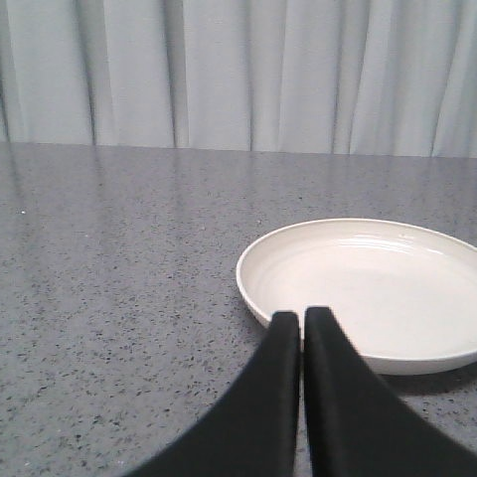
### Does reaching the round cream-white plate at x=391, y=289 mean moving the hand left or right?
The round cream-white plate at x=391, y=289? right.

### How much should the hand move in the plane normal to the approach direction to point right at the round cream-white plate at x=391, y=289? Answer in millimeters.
The gripper should go 72 millimeters to the right and 114 millimeters down.

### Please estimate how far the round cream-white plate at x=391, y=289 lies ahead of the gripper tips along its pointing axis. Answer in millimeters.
222 millimeters more.

